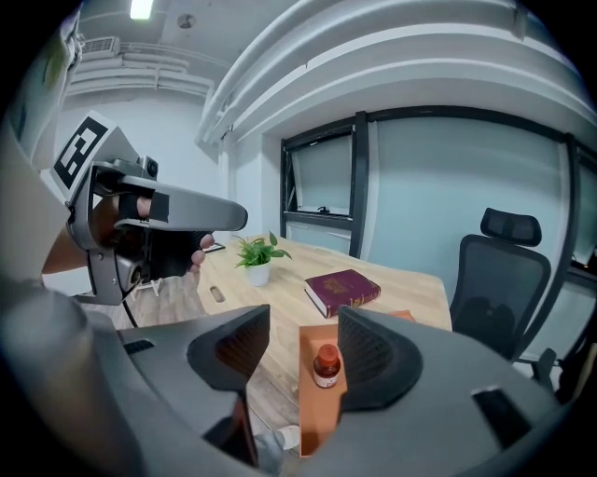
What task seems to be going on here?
Picking up or placing a small bottle
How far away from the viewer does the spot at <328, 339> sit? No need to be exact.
29 cm
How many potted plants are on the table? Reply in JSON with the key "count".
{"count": 1}
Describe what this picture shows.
A wide-angle view from a gripper shows its dark jaws around a small brown bottle with a red cap, with a wooden table holding a potted plant and a maroon book, a black office chair, and another gripper device on the left.
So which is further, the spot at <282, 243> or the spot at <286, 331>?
the spot at <282, 243>
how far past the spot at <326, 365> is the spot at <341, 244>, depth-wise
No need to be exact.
108 cm
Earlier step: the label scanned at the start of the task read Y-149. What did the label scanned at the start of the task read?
The label read Y-149.
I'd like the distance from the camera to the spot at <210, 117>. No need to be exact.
105 cm
